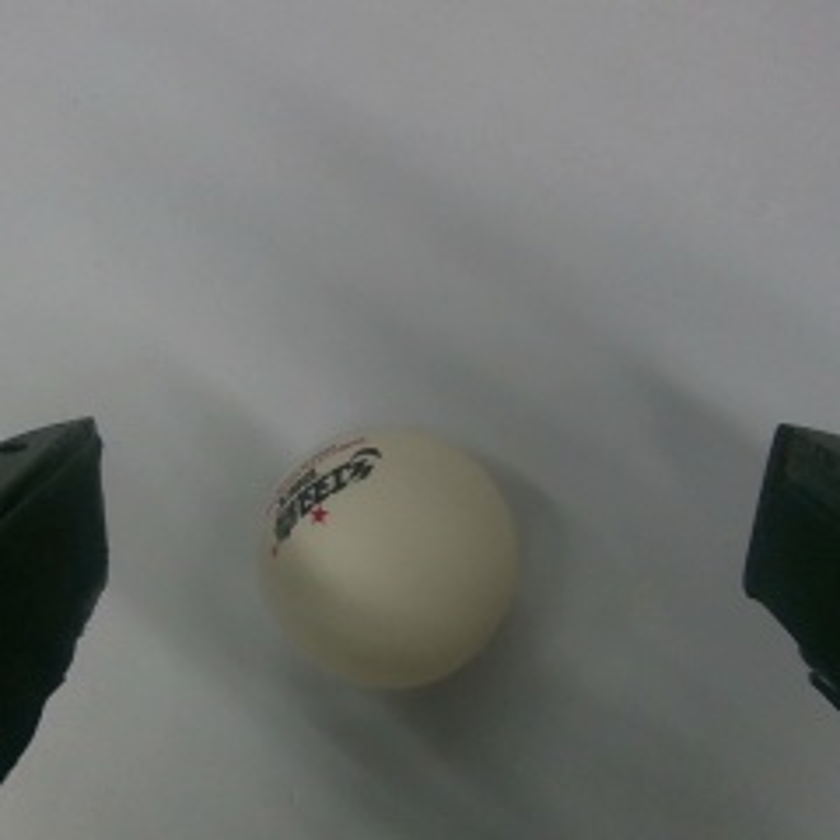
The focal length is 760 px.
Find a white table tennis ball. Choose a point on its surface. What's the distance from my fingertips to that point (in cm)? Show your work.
Where the fingertips would meet: at (408, 463), depth ≈ 11.2 cm
White table tennis ball: at (390, 551), depth ≈ 10.3 cm
Ahead = object depth - fingertip depth = 10.3 - 11.2 = -0.9 cm
Right of the fingertips ≈ -0.3 cm
Down from the fingertips ≈ 1.1 cm
Straight-line distance = sqrt(ahead^2 + right^2 + down^2) = sqrt((-0.9)^2 + (-0.3)^2 + 1.1^2) = 1.5 cm
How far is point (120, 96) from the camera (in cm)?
16.8
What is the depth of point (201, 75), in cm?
16.9
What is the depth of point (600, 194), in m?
0.160
